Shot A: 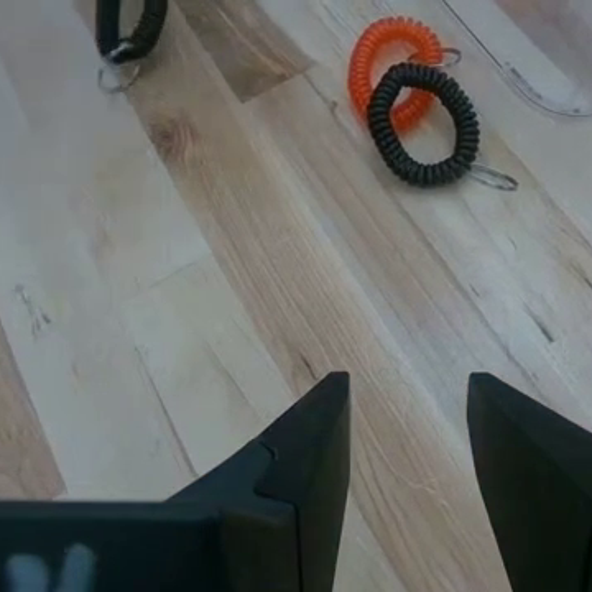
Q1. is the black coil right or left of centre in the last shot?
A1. right

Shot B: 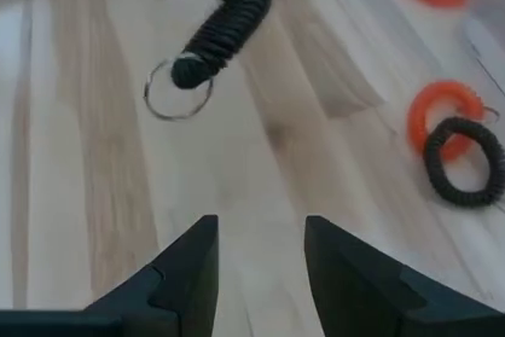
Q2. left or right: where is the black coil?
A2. right

